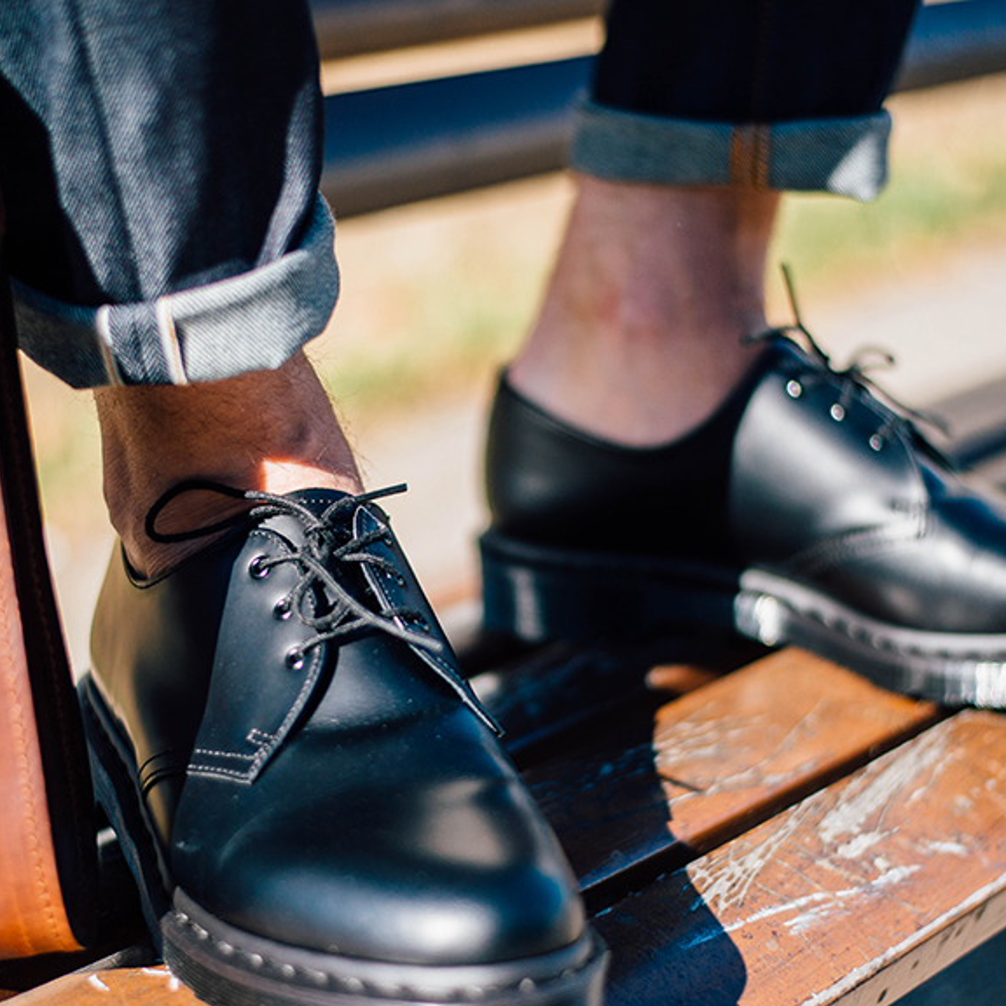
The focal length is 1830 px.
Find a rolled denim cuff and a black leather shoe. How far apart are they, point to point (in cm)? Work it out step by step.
Rolled denim cuff: pixel (187, 323), depth ≈ 58.4 cm
Black leather shoe: pixel (832, 552), depth ≈ 75.4 cm
Gap in the image plane ≈ 25.4 cm
Depth gap = 75.4 - 58.4 = 17.0 cm
Total distance = sqrt(gap in the image plane^2 + depth gap^2) = sqrt(25.4^2 + 17.0^2) = 30.6 cm
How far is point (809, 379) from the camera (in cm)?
76.9
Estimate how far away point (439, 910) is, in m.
0.519
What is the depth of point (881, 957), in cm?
58.9
